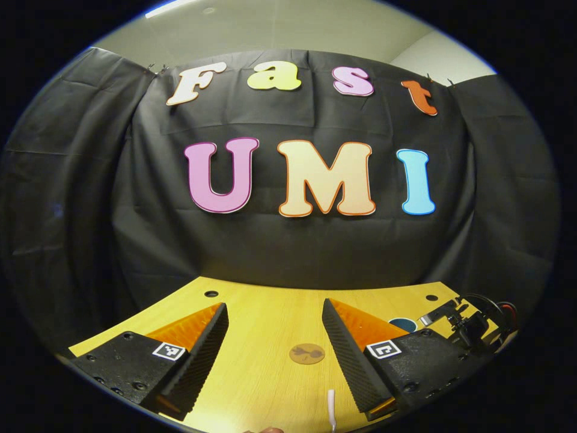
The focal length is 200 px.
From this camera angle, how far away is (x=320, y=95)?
62.6cm

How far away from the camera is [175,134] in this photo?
64.8cm

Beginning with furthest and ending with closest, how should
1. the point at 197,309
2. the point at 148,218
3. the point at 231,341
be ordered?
the point at 148,218
the point at 197,309
the point at 231,341

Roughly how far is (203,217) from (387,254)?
0.728 meters

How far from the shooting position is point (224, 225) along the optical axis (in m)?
0.683

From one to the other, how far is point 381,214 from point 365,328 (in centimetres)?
63.5

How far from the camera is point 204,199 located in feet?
2.187

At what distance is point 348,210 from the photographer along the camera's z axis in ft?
2.165

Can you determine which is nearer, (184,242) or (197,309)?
(197,309)

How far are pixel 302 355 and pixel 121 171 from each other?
3.293ft

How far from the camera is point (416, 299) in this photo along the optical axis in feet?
1.764

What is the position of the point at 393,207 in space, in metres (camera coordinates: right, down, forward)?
(0.395, -0.041, 0.647)

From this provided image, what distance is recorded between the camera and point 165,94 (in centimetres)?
61.1

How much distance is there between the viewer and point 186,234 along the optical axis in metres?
0.683

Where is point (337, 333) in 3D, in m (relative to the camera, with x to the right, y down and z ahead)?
(0.034, 0.087, 0.102)

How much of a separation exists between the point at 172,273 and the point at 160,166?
0.505 metres

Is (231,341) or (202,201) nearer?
(231,341)

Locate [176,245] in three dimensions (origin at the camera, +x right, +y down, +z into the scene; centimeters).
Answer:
(-45.4, 13.4, 67.8)

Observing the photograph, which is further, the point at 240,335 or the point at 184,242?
the point at 184,242

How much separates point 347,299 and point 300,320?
216 mm

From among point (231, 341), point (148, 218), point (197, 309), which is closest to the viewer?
point (231, 341)

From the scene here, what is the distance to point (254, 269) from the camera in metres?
0.705

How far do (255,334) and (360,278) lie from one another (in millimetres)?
475
